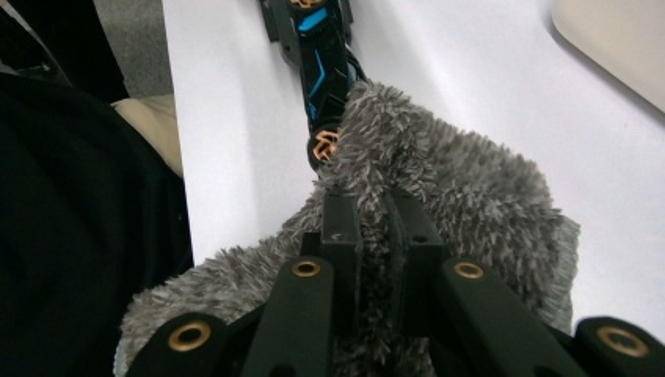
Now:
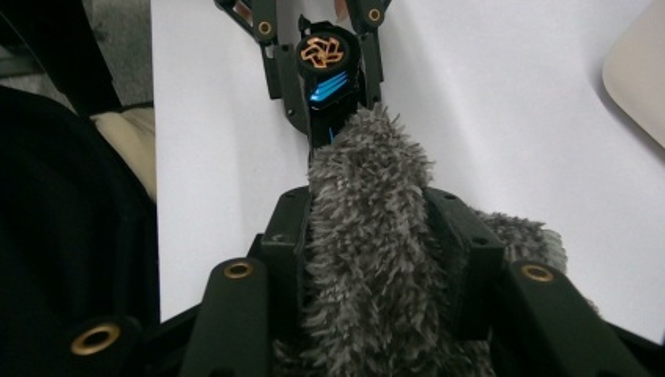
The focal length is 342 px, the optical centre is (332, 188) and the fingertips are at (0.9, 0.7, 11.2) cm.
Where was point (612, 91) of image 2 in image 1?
[562, 30]
